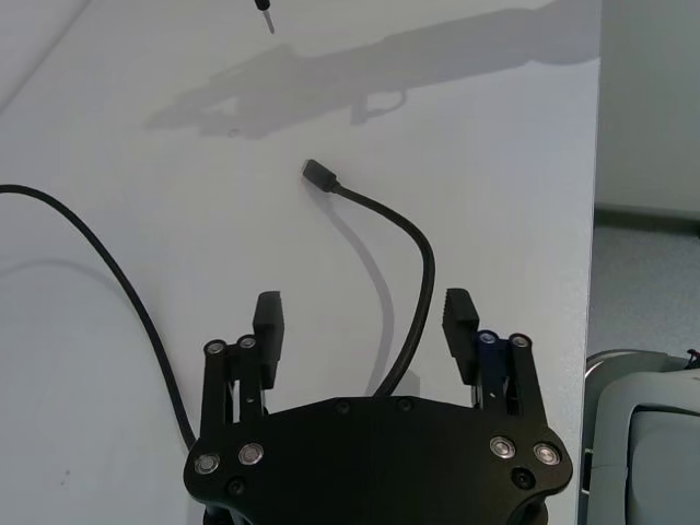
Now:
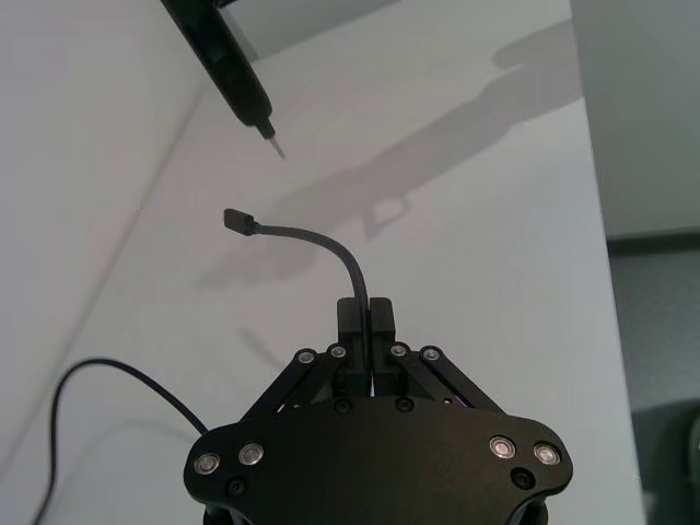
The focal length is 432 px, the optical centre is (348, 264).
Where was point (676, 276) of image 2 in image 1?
[600, 250]
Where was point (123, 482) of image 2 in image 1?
[21, 320]
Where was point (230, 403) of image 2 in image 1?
[163, 254]
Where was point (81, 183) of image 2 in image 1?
out of view
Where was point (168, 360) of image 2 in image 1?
[94, 201]
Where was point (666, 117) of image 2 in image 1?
[643, 92]
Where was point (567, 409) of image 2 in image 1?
[528, 308]
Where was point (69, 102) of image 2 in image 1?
out of view
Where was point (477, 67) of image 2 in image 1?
out of view
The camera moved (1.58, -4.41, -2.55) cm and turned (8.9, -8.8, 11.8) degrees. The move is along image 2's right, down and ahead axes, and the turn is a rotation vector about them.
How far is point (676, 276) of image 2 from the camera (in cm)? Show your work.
Match in image 1: (600, 250)
Lens distortion: small
With the camera's turn undone = (600, 250) rotated by (-8.9, 8.8, -11.8) degrees = (695, 255)
Shift in y = 255 - 276 = -21 px
Pixels from centre = 255 - 264 = -9 px
Depth = (focal length × move down - pixels from centre × move ahead) / shift = (432 × (-4.41) - (-9) × (-2.55)) / (-21) = (-1905.12 - 22.95) / (-21) = -1928.07 / (-21) = 91.8 cm
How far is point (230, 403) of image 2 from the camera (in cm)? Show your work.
Match in image 1: (163, 254)
Lens distortion: small
With the camera's turn undone = (163, 254) rotated by (-8.9, 8.8, -11.8) degrees = (243, 350)
Shift in y = 350 - 403 = -53 px
Pixels from centre = 350 - 264 = 86 px
Depth = (focal length × move down - pixels from centre × move ahead) / shift = (432 × (-4.41) - 86 × (-2.55)) / (-53) = (-1905.12 - (-219.3)) / (-53) = -1685.82 / (-53) = 31.8 cm
